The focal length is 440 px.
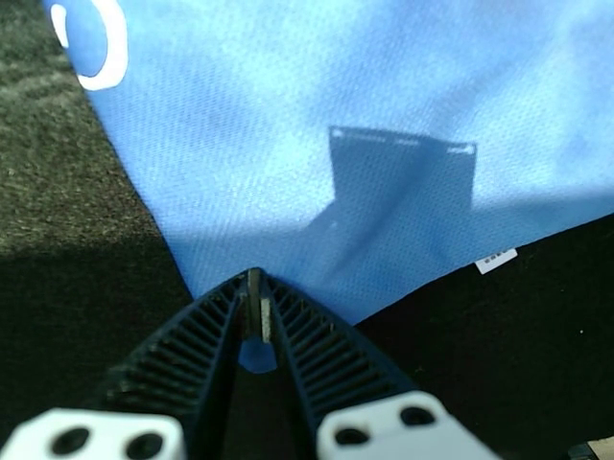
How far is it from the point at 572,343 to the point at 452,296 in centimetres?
5.5

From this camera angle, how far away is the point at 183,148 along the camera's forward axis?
4.95 inches

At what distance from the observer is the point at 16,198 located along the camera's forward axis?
0.135m

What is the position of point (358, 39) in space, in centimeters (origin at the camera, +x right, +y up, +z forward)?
(1.6, 4.9, 11.7)

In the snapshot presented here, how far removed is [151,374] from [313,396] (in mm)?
33

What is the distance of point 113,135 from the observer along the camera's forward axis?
12.5cm

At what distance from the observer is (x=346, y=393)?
87 millimetres

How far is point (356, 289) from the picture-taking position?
0.459 feet

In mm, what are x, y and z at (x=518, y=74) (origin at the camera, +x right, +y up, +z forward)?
(63, 43, 125)

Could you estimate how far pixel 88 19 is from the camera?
0.113 meters

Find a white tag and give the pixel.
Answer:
(495,259)

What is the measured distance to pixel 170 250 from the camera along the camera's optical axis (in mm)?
138

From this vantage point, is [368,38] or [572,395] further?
[572,395]

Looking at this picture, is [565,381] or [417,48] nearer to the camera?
[417,48]

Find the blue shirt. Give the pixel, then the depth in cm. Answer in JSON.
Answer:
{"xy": [365, 143], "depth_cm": 12.8}

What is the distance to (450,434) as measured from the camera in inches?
2.87

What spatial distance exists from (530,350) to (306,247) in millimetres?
105

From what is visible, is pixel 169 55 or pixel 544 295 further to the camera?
pixel 544 295

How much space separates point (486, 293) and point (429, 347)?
0.031 m
